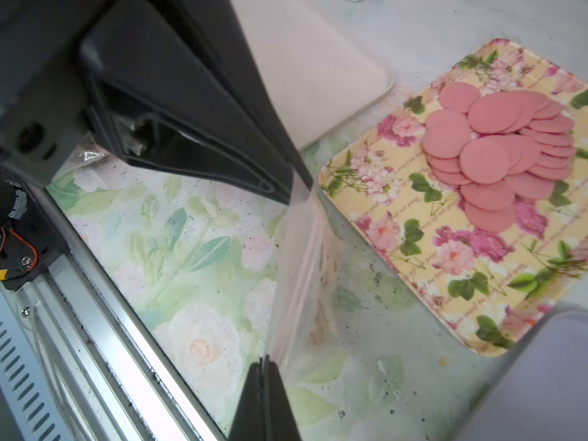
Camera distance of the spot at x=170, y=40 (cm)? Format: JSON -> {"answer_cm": 6.5}
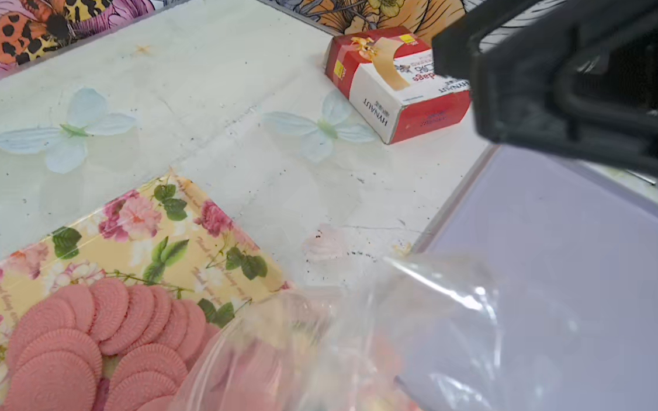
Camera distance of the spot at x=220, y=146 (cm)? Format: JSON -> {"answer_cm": 37.3}
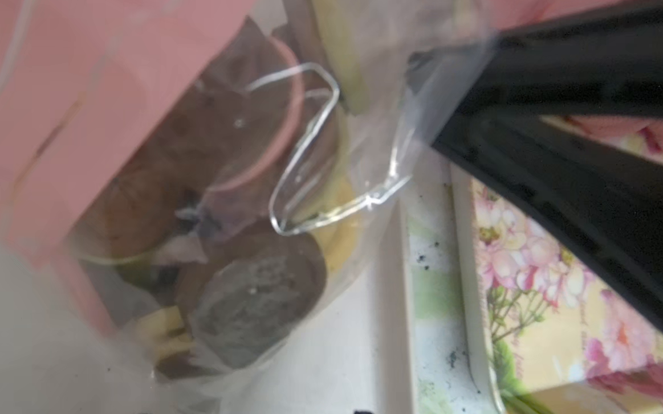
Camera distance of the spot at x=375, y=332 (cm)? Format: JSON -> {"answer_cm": 14.0}
